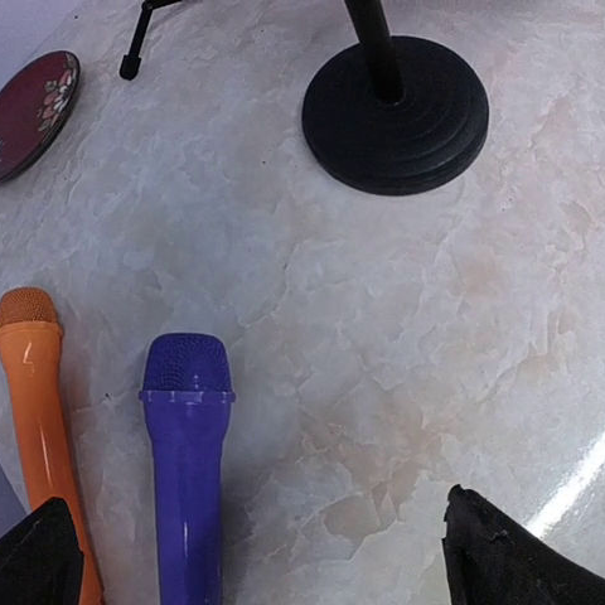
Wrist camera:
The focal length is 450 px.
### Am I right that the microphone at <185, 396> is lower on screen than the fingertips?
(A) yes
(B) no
(B) no

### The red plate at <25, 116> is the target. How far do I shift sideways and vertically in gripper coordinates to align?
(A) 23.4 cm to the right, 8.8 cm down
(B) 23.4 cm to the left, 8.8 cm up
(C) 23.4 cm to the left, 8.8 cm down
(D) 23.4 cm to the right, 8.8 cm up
(B) 23.4 cm to the left, 8.8 cm up

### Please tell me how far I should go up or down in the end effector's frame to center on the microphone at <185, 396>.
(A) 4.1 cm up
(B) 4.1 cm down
(B) 4.1 cm down

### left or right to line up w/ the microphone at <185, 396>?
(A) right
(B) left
(B) left

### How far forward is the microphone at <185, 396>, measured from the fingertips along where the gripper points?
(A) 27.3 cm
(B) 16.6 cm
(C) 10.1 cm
(C) 10.1 cm

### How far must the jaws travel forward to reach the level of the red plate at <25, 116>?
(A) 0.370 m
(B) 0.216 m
(A) 0.370 m

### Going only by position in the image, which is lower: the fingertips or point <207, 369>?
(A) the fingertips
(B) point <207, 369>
(A) the fingertips

